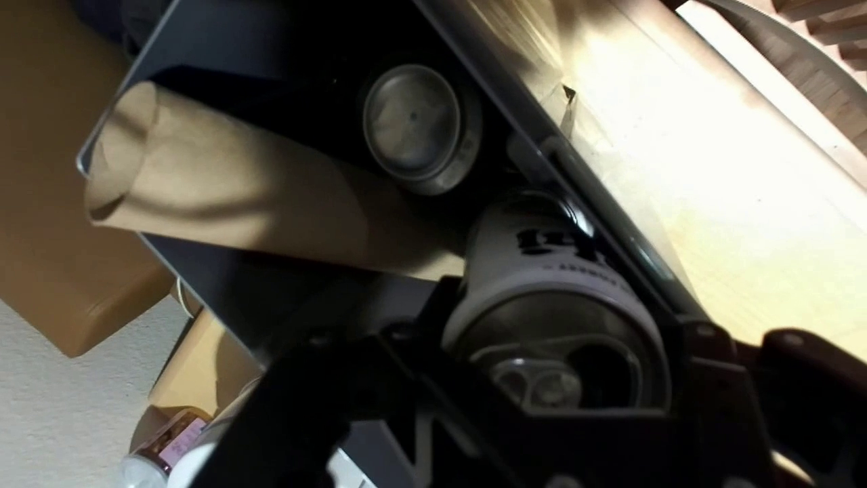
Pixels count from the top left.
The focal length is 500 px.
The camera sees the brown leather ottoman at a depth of 69.4 cm.
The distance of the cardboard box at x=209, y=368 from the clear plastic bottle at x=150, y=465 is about 14.6 cm.
